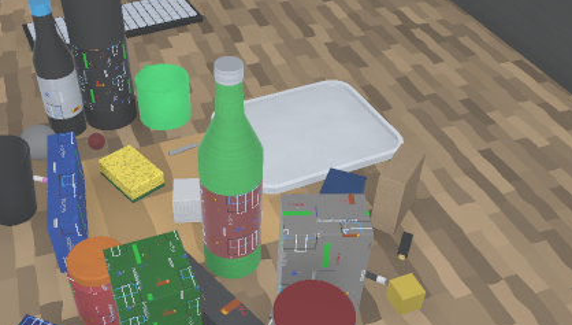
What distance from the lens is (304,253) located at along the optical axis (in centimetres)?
64.5

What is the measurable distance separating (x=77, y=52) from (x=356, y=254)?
1.804 feet

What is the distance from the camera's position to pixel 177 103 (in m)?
0.994

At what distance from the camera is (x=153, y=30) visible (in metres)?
1.263

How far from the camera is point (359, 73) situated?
3.861ft

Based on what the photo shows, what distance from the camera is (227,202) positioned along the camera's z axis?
69.5 cm

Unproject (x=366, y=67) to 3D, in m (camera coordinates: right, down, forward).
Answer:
(0.154, -0.184, 1.193)

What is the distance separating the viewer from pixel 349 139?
3.331 ft

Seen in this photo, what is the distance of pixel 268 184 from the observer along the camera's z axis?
92.3cm

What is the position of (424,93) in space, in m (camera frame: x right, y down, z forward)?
(0.253, -0.126, 1.132)

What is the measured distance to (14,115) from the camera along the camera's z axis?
1030 mm

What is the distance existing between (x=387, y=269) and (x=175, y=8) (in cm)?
78.8

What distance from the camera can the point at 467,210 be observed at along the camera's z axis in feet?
2.969

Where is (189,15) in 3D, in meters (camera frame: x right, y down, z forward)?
(-0.210, -0.316, 1.300)
